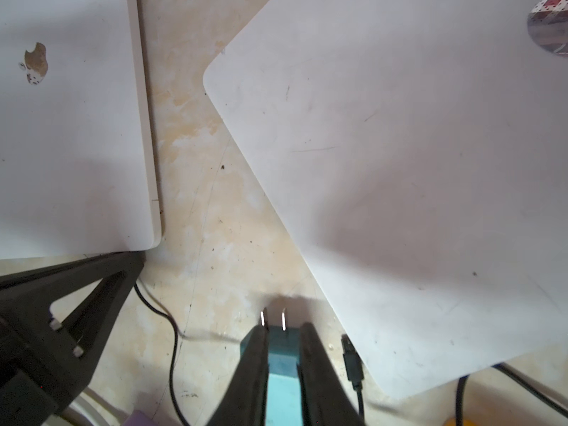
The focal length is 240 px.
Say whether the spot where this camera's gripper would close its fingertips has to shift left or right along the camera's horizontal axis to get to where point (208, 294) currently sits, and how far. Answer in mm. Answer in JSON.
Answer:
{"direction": "left", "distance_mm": 55}

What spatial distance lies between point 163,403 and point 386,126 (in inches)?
9.90

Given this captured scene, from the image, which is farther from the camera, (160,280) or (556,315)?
(160,280)

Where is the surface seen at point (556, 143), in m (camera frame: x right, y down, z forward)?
(0.117, -0.028, 0.103)

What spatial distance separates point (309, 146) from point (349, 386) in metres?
0.139

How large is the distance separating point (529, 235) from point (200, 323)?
0.655 feet

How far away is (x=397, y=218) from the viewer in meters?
0.124

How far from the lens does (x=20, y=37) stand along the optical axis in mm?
205

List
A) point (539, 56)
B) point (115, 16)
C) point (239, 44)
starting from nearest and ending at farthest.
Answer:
point (539, 56), point (239, 44), point (115, 16)

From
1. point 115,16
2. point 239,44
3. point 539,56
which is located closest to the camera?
point 539,56

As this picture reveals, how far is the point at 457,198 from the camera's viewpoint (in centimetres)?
11.5

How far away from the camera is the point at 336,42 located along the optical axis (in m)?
0.128

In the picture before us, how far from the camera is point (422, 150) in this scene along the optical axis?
0.390 ft

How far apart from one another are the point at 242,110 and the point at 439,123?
0.353ft

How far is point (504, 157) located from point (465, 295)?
0.205 ft

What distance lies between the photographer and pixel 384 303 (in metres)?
0.129

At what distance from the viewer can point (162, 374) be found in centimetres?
19.5

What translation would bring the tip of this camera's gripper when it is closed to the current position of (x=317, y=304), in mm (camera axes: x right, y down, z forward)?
(22, 5, 57)

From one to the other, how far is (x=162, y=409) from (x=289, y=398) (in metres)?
0.133

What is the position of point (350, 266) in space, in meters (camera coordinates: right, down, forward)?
(0.037, 0.027, 0.133)

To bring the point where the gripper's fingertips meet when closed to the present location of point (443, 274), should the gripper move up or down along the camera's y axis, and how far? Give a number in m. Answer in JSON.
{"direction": "up", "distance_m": 0.021}

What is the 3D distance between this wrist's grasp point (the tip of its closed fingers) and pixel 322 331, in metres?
0.066

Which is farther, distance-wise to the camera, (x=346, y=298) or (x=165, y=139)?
(x=165, y=139)

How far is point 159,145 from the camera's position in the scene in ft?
0.596

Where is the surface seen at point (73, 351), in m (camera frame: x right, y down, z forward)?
(-0.123, 0.075, 0.139)

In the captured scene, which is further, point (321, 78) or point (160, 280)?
point (160, 280)

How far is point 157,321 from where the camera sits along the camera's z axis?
0.193 meters
